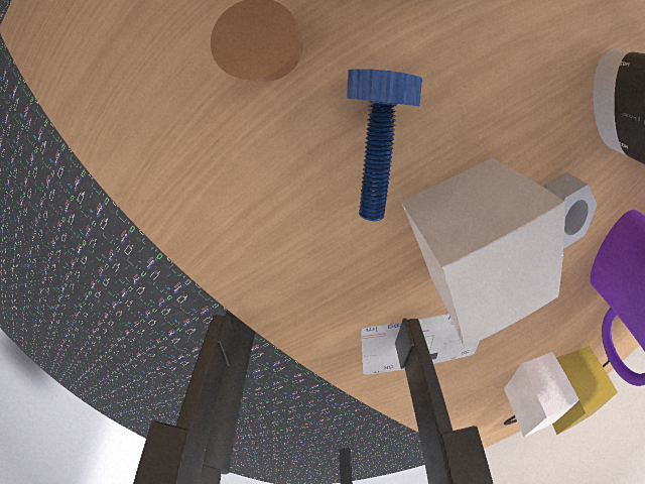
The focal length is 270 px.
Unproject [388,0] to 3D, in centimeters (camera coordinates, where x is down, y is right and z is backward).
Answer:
(-8.6, 2.4, -6.9)

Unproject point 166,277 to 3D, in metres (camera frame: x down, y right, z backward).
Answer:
(0.153, -0.664, -1.032)

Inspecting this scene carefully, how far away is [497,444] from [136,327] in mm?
1643

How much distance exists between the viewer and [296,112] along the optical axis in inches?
3.63

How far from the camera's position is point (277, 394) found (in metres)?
1.533

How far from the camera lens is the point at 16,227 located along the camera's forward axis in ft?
2.870

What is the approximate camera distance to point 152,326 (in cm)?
120.8

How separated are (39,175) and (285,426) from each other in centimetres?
232.2

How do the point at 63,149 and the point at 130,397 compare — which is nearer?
the point at 63,149

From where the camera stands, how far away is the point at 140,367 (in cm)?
146.2

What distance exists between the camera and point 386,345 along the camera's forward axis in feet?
0.525

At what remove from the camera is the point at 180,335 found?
1234mm

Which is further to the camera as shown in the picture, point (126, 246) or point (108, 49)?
point (126, 246)

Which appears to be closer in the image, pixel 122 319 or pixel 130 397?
pixel 122 319

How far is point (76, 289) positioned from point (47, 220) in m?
0.448

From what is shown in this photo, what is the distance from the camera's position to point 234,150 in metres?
0.099

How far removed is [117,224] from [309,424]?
1900 mm
